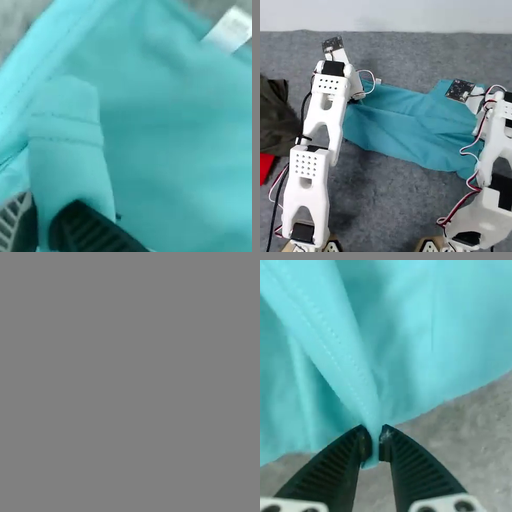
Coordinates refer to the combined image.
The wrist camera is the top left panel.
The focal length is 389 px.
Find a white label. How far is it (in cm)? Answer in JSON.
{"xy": [231, 25], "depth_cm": 15.3}
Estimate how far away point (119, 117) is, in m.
0.15
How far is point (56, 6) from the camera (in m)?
0.14
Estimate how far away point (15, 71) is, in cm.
14.5
